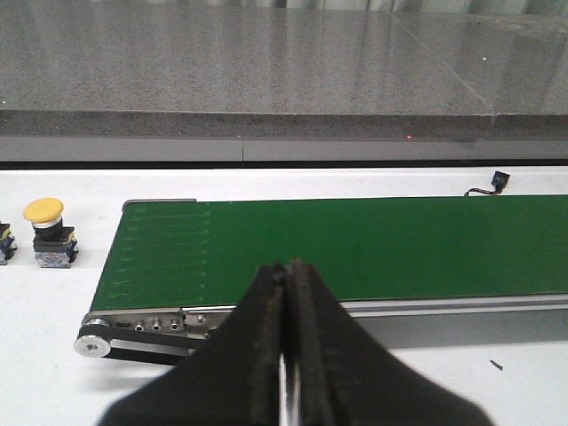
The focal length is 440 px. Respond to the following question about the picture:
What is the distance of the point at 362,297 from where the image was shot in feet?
1.276

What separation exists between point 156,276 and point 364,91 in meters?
0.459

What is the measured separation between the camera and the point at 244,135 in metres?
0.643

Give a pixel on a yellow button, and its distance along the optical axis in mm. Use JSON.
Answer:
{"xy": [43, 209], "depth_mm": 461}

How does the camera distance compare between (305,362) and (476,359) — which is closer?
(305,362)

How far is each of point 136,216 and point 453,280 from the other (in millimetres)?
326

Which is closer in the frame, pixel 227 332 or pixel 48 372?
pixel 227 332

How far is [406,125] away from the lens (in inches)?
25.78

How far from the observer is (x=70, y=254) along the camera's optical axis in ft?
1.625

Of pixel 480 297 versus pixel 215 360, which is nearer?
pixel 215 360

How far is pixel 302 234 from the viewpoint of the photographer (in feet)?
1.491

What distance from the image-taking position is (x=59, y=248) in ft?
1.570

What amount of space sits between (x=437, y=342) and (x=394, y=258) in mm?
95

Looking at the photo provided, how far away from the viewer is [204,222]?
0.463 meters

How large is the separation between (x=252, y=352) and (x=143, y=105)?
0.604 meters

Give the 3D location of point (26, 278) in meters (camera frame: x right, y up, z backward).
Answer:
(-0.281, -0.091, -0.481)

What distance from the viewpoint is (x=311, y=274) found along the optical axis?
10.5 cm

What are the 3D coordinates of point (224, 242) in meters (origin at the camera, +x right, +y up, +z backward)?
(-0.061, -0.048, -0.439)
